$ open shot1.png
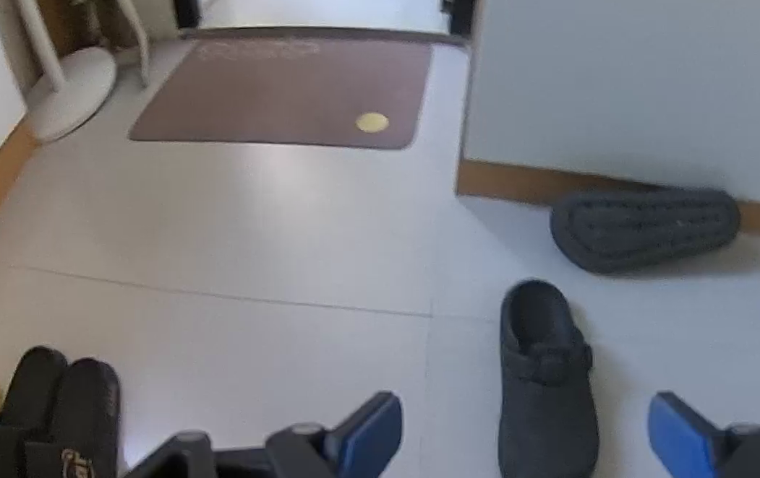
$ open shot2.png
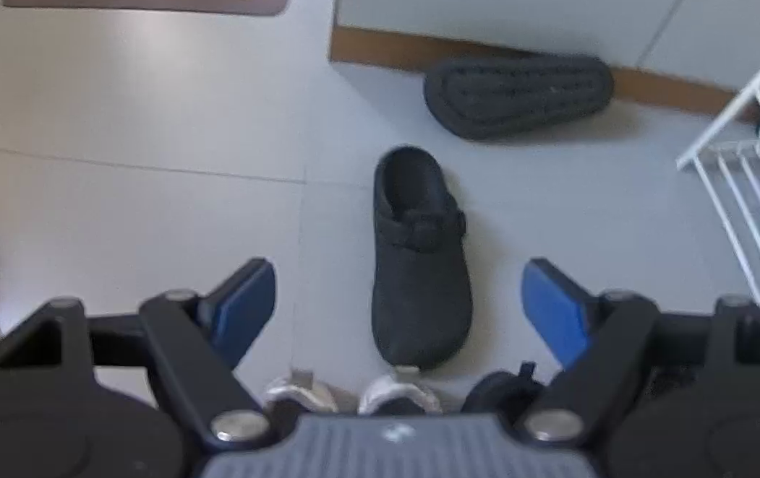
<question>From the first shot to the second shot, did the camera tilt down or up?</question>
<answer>down</answer>
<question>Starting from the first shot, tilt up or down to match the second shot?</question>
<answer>down</answer>
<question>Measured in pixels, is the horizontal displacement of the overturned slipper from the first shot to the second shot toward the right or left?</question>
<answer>left</answer>
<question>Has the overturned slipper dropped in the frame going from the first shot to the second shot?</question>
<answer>no</answer>
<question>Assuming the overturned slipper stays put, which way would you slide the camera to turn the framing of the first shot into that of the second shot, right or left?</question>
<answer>right</answer>
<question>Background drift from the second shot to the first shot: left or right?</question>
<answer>right</answer>
